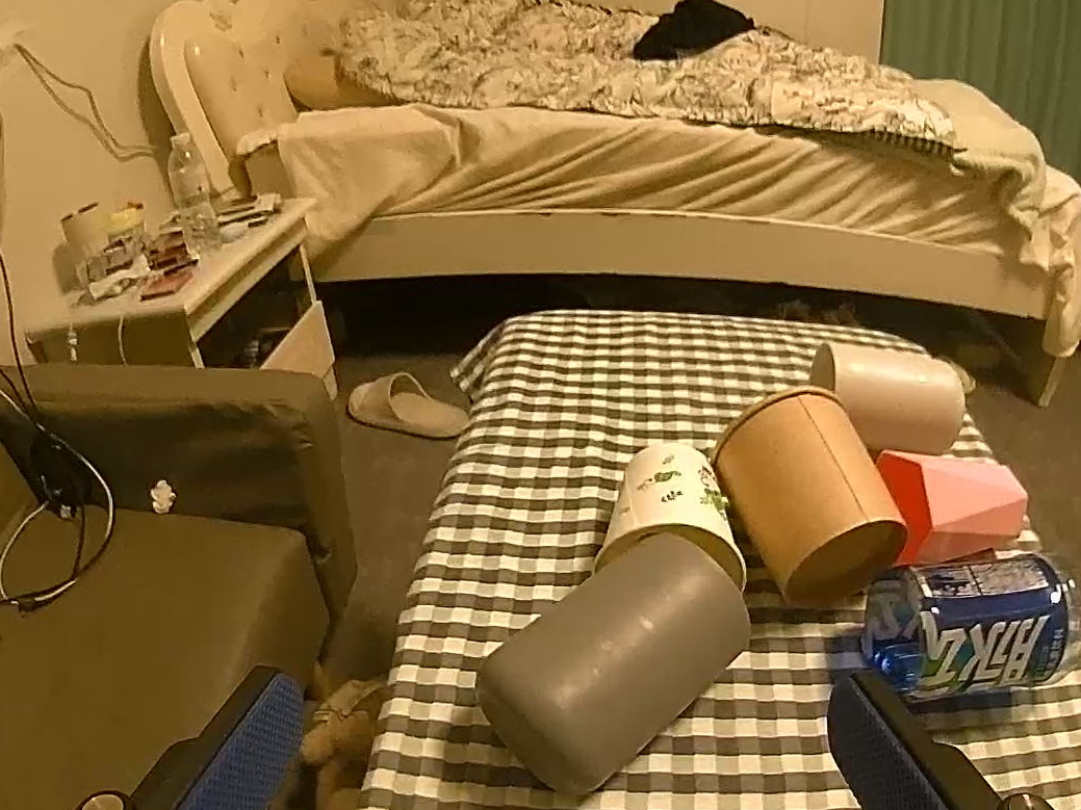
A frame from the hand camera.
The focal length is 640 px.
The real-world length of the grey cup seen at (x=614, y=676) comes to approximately 11.0 cm.
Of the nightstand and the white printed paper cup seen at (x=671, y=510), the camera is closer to the white printed paper cup.
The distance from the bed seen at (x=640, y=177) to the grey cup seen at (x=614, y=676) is 113.8 cm.
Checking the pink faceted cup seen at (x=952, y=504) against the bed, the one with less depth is the pink faceted cup.
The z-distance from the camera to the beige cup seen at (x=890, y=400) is 36.9 cm.
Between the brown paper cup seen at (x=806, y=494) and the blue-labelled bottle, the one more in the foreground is the blue-labelled bottle.
